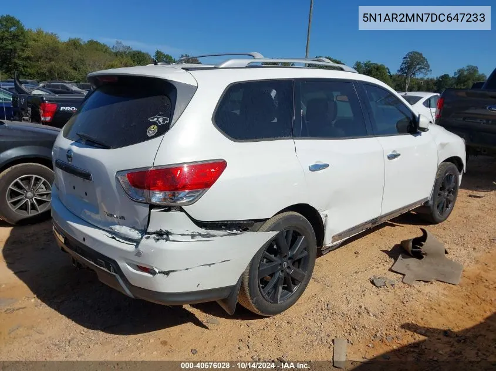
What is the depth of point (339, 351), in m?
2.75
